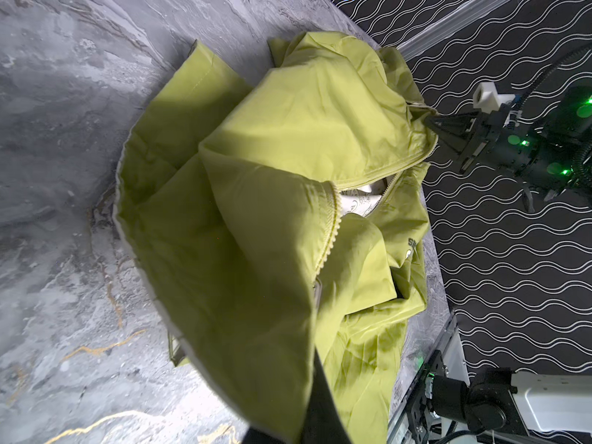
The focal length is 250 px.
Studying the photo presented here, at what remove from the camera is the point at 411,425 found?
0.426 m

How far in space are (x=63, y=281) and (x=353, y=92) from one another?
0.321 metres

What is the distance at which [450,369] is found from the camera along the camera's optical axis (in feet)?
1.966

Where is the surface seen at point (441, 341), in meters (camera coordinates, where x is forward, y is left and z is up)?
(0.601, -0.349, -0.266)

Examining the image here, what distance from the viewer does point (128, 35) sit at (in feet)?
0.662

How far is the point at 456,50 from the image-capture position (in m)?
0.645

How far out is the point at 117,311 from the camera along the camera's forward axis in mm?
175

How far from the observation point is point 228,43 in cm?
27.4

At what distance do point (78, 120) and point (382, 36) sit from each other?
731 millimetres

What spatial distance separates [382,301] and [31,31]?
402 mm

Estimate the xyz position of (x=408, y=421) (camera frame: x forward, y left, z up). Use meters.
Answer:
(0.429, -0.190, -0.313)

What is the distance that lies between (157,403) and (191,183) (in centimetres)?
15.2

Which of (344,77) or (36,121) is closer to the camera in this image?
(36,121)

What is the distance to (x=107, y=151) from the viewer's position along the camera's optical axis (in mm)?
182

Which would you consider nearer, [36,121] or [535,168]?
[36,121]

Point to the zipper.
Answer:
(328, 230)

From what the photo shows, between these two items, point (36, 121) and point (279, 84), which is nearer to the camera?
point (36, 121)

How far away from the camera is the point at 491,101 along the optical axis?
14.79 inches
